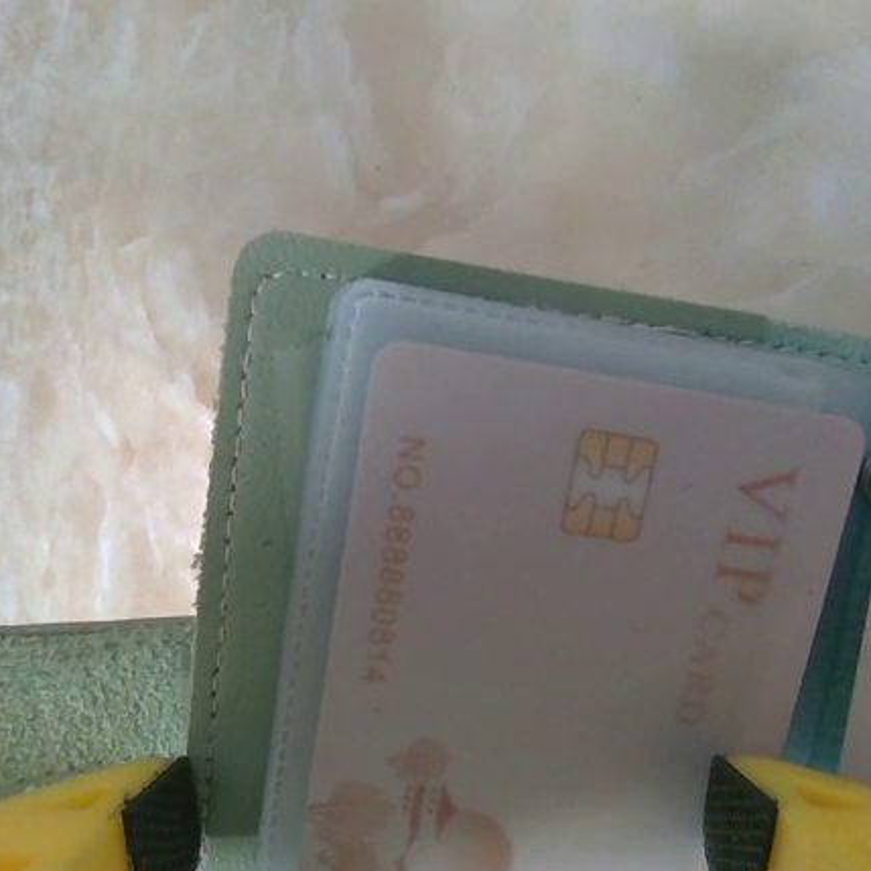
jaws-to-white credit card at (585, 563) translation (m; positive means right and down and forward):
(0.013, -0.030, 0.003)
